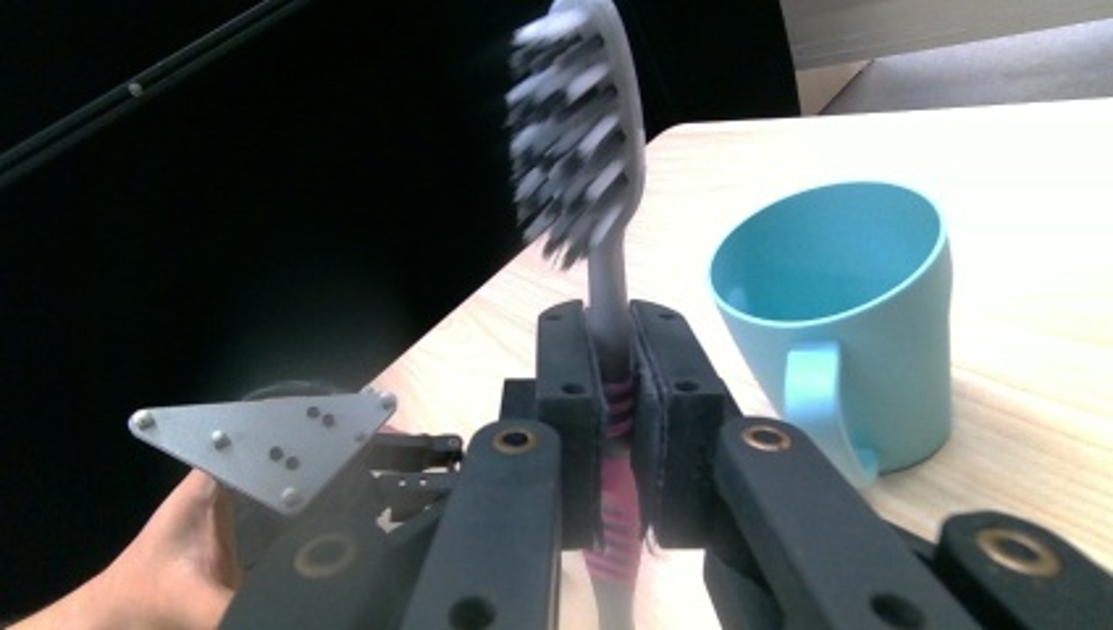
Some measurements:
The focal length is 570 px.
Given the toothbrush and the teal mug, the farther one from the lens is the teal mug.
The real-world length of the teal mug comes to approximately 121 millimeters.
